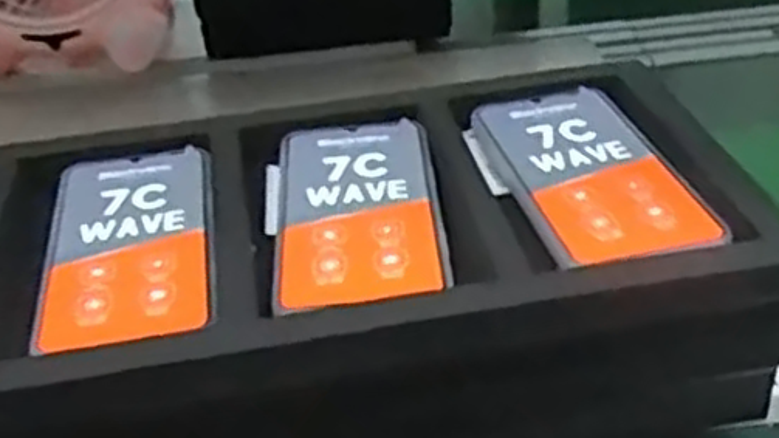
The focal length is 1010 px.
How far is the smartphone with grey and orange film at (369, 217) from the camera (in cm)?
49.7
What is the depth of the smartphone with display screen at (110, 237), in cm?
48.0
